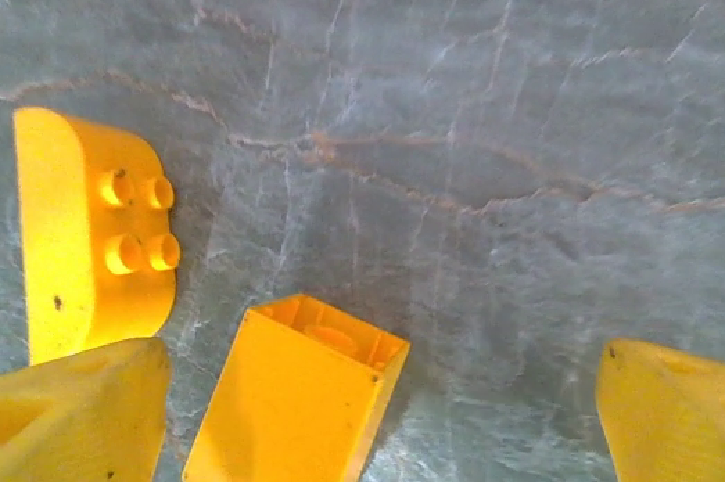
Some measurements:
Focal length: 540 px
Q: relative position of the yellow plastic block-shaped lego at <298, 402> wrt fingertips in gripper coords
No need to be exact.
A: 2 centimetres to the left / 2 centimetres down / 1 centimetre forward
